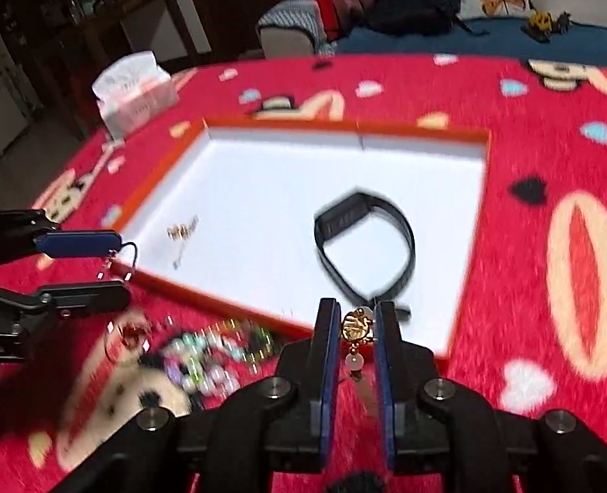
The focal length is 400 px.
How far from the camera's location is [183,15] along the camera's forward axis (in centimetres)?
228.2

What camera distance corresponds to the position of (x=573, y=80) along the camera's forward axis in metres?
0.331

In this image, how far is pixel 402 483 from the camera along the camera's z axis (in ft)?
0.567

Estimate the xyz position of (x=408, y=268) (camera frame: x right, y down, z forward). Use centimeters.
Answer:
(6.5, 1.4, 23.9)

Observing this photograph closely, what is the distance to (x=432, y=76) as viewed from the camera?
403 millimetres

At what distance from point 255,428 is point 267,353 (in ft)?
0.582

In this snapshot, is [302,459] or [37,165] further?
[37,165]

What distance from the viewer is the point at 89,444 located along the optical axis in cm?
23.2

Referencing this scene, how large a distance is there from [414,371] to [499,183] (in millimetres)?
239

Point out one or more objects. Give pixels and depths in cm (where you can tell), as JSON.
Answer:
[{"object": "gold charm bracelet", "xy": [357, 327]}, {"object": "tissue pack", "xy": [137, 93], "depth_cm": 51.0}, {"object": "blue sofa", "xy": [578, 31], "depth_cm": 102.6}, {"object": "black band", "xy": [369, 244]}]

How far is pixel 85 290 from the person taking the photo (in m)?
0.190

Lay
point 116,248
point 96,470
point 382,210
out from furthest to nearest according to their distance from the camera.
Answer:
point 382,210, point 116,248, point 96,470

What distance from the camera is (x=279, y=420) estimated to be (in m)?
0.078

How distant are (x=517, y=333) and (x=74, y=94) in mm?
3054

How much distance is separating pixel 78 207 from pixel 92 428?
1.003 ft

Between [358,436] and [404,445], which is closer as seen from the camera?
[404,445]

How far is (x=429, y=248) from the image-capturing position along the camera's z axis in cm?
26.1

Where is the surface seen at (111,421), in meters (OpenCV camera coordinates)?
(-0.140, 0.127, 0.241)
